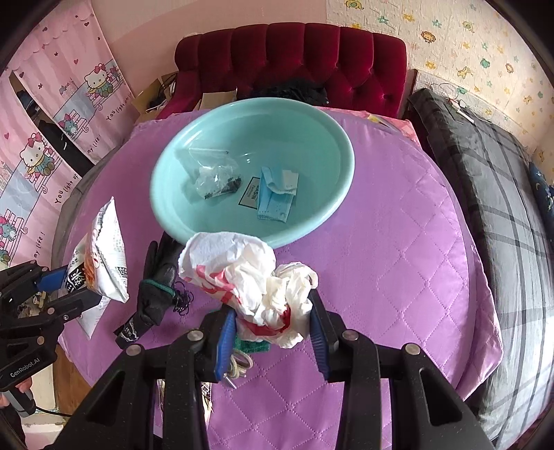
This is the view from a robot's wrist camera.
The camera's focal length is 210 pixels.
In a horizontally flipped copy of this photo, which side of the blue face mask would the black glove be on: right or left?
right
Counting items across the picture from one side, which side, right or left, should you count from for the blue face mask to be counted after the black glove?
left
